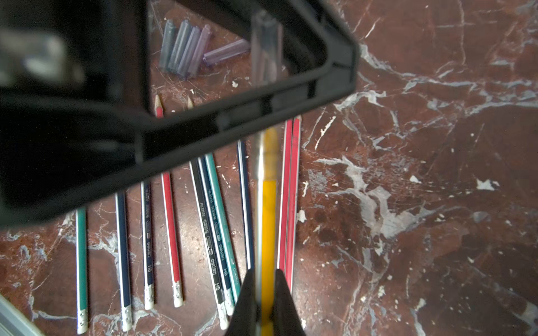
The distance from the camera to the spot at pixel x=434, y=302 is 145 millimeters.
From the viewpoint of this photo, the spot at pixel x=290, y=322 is 62 millimeters away.
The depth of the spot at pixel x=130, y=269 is 177 millimeters.
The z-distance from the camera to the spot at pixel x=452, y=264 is 145 millimeters.
